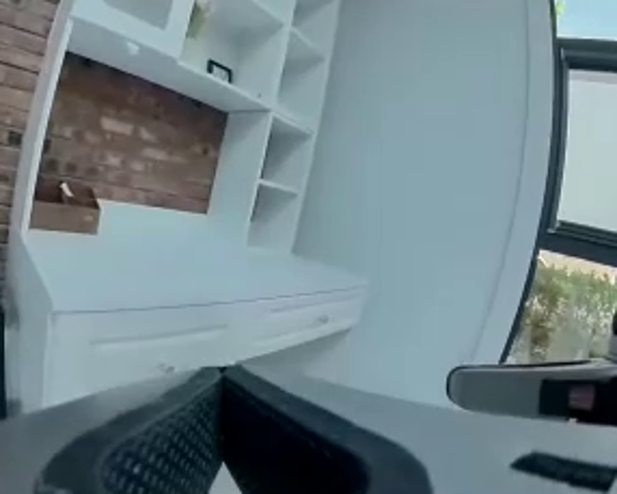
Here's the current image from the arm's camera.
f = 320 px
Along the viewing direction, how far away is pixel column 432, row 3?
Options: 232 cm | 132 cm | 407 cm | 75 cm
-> 132 cm
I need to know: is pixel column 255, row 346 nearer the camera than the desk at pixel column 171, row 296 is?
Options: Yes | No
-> No
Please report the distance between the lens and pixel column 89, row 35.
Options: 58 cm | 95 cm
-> 58 cm
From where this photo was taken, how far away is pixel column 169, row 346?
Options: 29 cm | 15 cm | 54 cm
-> 54 cm
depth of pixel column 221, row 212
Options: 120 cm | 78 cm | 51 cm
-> 120 cm
